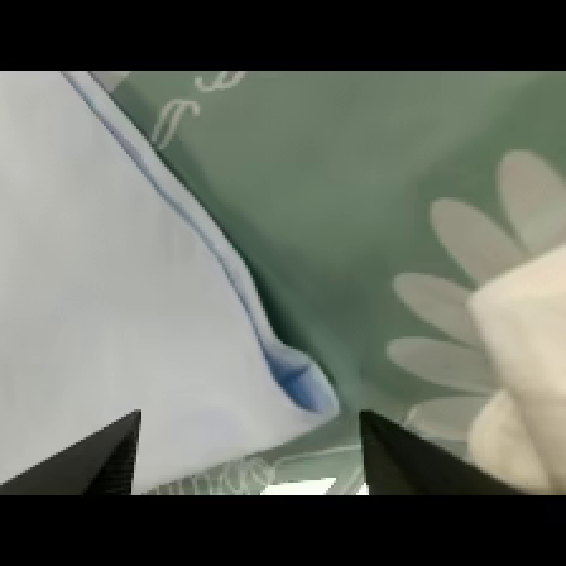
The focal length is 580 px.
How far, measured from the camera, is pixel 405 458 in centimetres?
15.7

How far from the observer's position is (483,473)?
14.3 centimetres

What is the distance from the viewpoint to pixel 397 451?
16.2cm

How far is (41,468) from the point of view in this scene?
145 millimetres

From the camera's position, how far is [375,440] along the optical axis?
0.177m

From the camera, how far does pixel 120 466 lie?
0.561 feet

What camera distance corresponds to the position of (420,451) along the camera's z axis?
0.158m
